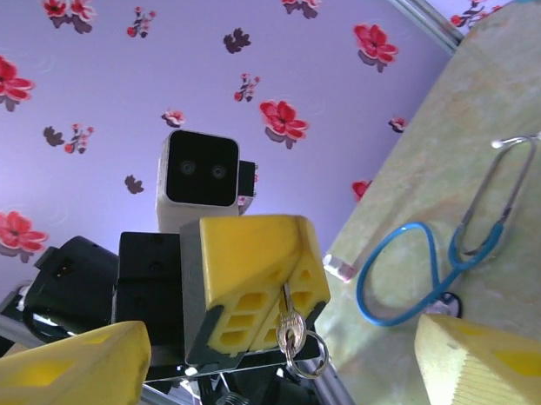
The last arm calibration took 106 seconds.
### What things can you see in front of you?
A key on a ring, a blue stethoscope, yellow gripper parts and a camera module.

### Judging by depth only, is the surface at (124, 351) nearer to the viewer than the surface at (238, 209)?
yes

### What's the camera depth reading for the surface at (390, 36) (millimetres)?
767

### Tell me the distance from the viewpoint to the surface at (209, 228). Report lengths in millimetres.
119

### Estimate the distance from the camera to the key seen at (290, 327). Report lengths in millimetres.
116

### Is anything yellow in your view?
Yes, there is.

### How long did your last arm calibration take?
My last arm calibration took 106 seconds.

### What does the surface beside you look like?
It is a greenish-beige, marbled surface next to a pale purple backdrop with red flowers.

